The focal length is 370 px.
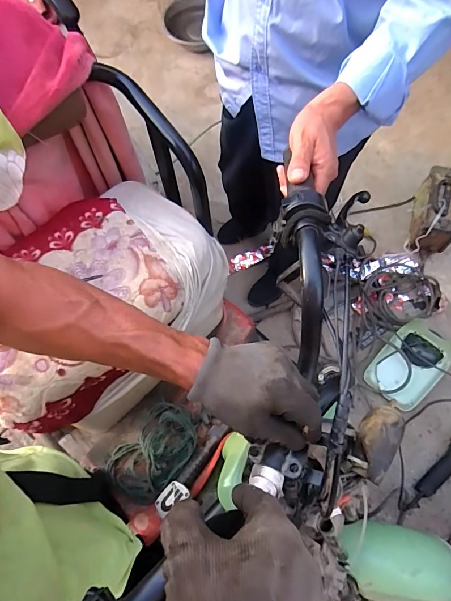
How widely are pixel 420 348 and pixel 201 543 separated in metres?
1.35

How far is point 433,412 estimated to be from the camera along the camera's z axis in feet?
4.31

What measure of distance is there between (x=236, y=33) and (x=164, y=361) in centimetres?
63.6

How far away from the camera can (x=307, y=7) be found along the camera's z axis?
1.872 ft

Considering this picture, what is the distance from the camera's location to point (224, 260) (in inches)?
36.73

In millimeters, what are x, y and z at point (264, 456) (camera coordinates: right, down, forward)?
(42, 164, 381)

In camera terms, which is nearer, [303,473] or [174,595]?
[174,595]

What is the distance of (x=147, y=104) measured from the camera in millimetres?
700

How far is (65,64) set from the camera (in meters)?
0.65

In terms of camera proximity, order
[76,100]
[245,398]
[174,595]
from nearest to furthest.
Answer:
[174,595], [245,398], [76,100]

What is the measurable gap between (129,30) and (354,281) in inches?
74.32

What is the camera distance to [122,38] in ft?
7.10

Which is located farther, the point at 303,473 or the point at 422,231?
the point at 422,231

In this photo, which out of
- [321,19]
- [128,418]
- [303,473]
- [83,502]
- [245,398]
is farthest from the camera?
[128,418]

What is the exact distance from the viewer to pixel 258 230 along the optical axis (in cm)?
165.5

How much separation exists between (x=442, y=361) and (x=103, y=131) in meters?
1.28

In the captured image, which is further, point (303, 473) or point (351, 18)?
point (351, 18)

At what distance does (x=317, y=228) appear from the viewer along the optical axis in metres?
0.40

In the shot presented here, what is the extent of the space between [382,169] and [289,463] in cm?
169.4

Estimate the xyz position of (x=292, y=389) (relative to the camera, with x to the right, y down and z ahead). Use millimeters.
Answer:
(61, 82, 330)

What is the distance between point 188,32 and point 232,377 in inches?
90.27

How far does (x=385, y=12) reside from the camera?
513 millimetres

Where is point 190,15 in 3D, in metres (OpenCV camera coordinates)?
(-0.184, -1.532, 2.059)
